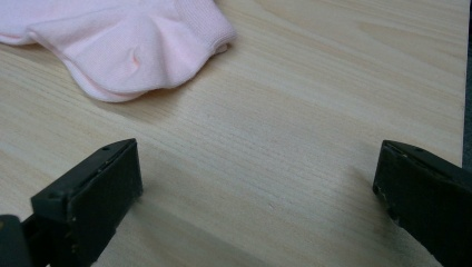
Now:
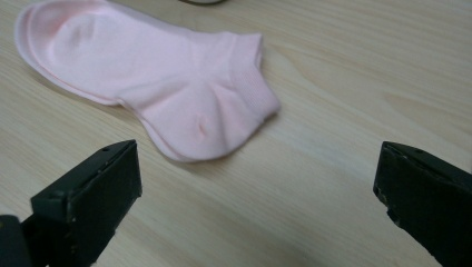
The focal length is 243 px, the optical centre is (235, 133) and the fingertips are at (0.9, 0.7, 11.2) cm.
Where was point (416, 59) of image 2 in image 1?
out of view
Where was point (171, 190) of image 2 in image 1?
[98, 138]
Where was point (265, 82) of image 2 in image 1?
[217, 7]
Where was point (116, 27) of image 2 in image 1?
out of view
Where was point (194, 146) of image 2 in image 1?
[124, 79]
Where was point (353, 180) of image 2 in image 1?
[327, 113]
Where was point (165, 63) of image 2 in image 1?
out of view
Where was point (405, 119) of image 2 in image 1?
[385, 47]
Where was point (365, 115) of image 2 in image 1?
[338, 44]
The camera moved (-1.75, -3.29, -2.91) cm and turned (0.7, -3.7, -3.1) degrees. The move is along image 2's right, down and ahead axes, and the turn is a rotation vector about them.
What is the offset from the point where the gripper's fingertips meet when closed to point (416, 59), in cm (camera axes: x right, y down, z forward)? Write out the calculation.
Same point in image 1: out of view, so can't triangulate
Depth by eye: about 17.8 cm
Right of the camera: about 13.4 cm
Down from the camera: about -5.5 cm
Offset = (right, down, depth) - fingertips = (13.4, -5.5, 17.8) - (0.9, 0.7, 11.2) = (12.5, -6.2, 6.6) cm
Between the fingers? no
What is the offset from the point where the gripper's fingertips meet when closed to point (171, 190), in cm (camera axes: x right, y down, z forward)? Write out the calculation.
Same point in image 1: (98, 138)
Lens distortion: small
With the camera's turn undone = (98, 138) rotated by (-0.7, 3.7, 3.1) degrees = (118, 134)
Disparity in y = 134 - 190 = -56 px
Pixels from centre = 134 - 133 = 1 px
Depth = (focal length * move down - pixels from centre * move ahead) / disparity = (243 * (-3.29) - 1 * (-2.91)) / (-56) = (-799.47 - (-2.91)) / (-56) = -796.56 / (-56) = 14.2 cm
Right of the camera = (x - centre x) * depth / focal length = (171 - 235) * 14.2 / 243 = -3.7 cm
Down from the camera = (y - centre y) * depth / focal length = (190 - 133) * 14.2 / 243 = 3.3 cm
Offset = (right, down, depth) - fingertips = (-3.7, 3.3, 14.2) - (0.9, 0.7, 11.2) = (-4.6, 2.6, 3.0) cm
Between the fingers? no
